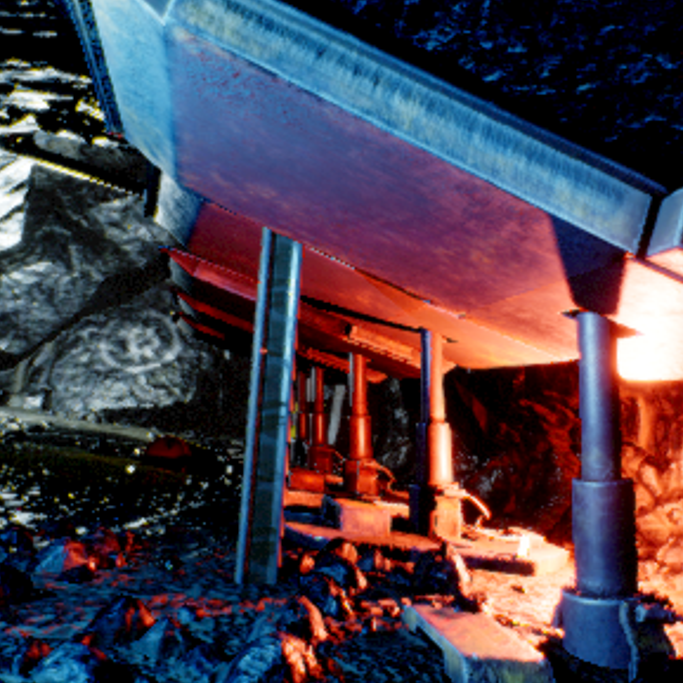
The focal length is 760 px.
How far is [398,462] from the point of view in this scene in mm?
14418

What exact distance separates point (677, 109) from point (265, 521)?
2706 mm

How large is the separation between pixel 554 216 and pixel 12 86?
223 inches

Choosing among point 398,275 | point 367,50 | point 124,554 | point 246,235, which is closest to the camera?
point 367,50

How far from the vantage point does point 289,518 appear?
18.7 ft

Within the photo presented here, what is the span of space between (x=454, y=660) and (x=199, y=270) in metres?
5.33

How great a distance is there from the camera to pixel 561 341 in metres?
3.72

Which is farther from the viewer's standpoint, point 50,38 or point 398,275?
point 50,38

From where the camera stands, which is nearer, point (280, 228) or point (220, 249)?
point (280, 228)

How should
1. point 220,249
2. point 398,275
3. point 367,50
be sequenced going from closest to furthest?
point 367,50 → point 398,275 → point 220,249

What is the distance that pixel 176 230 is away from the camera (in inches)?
230

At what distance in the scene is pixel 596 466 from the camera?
3.04m

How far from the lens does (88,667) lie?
7.82 ft

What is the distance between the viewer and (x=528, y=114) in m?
2.26

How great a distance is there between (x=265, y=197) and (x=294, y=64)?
1.18 metres

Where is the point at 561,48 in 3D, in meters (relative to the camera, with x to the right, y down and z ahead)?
(0.60, -0.79, 1.97)

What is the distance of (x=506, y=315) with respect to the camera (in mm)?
3592

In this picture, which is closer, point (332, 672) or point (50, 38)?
point (332, 672)

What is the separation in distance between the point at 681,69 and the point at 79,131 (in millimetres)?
6845

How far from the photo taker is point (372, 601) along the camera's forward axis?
11.7 ft

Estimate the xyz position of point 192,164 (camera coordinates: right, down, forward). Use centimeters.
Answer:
(-60, -74, 326)

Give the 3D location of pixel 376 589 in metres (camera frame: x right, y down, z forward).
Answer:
(0.20, 1.24, 3.78)

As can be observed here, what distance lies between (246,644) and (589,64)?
6.96 feet
